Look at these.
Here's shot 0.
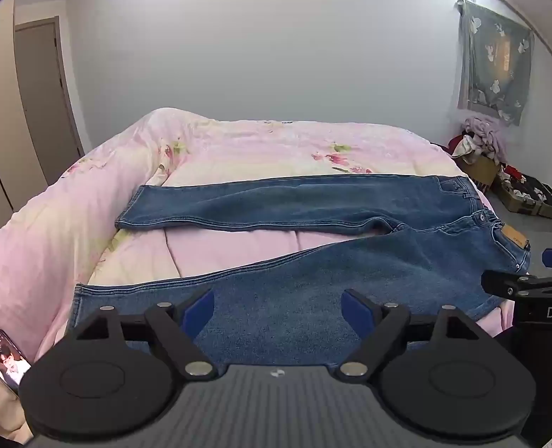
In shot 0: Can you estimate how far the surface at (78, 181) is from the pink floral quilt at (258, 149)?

My estimate is 0.56m.

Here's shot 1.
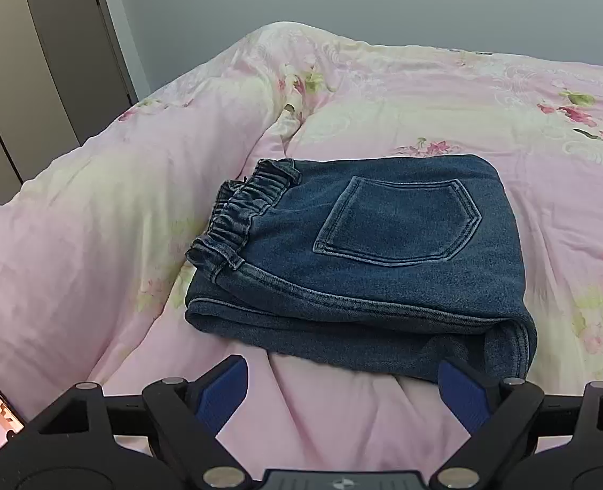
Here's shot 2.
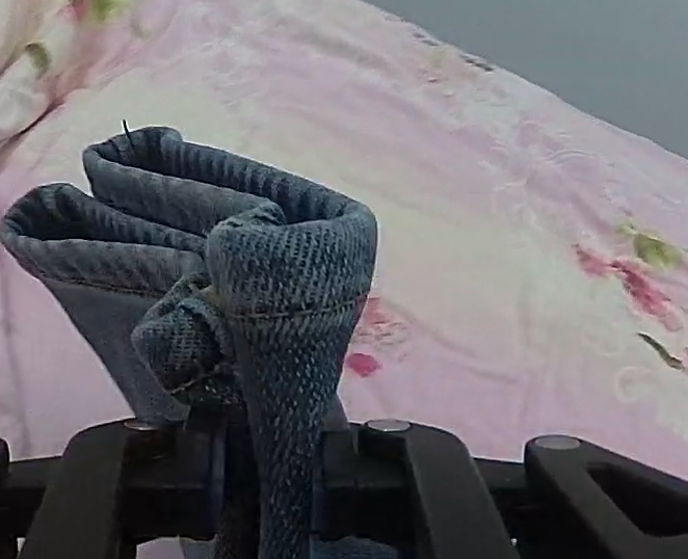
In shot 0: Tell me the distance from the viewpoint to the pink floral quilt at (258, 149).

Roughly 0.84m from the viewpoint.

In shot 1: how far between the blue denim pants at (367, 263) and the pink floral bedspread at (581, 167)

I get 0.38m.

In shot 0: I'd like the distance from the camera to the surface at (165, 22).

Depth: 1.58m.

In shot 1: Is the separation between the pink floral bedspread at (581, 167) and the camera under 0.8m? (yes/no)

Yes.

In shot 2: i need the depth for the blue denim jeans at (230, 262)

I'd estimate 0.12m.

